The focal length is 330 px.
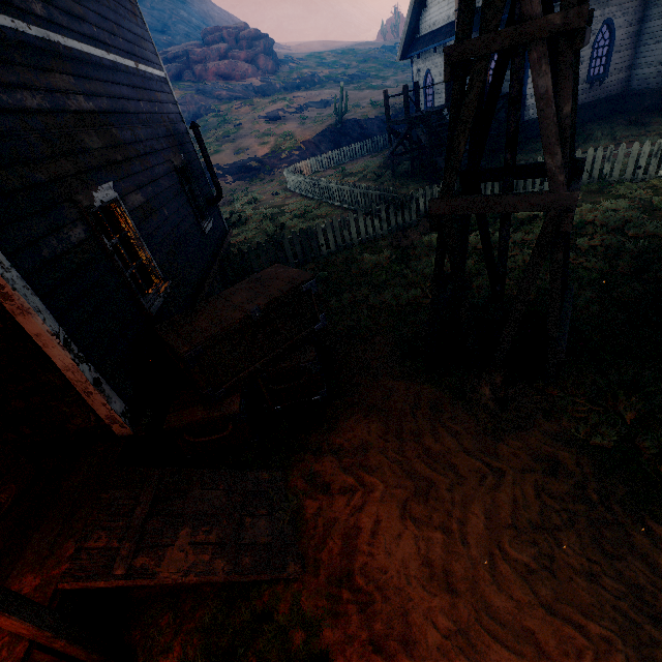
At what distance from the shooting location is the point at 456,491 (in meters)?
3.44

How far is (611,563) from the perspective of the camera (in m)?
2.79

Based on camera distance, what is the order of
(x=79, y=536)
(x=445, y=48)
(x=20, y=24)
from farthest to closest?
(x=20, y=24) > (x=445, y=48) > (x=79, y=536)

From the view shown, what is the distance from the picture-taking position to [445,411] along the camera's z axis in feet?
14.1

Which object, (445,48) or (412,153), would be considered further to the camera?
(412,153)

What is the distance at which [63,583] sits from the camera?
2625 mm

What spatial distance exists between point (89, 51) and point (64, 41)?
26.1 inches

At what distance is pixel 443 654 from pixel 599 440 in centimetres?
263

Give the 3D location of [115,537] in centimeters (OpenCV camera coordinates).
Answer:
(-193, 185, 297)

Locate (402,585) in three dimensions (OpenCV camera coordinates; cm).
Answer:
(62, 221, 287)

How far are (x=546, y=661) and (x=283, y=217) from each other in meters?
14.1

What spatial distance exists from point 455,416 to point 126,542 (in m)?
3.72

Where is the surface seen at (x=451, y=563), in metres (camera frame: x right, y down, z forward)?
(1.08, 2.09, 2.98)

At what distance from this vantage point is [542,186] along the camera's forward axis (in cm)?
1024

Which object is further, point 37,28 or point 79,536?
point 37,28

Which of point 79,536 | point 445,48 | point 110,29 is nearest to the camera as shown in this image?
point 79,536

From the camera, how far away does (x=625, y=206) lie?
7902 millimetres

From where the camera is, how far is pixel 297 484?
368 cm

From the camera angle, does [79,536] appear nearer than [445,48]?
Yes

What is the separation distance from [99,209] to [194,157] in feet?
18.3

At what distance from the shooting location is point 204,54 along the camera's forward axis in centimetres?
4019

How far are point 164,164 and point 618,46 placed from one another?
68.7ft

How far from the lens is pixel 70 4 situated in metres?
4.84
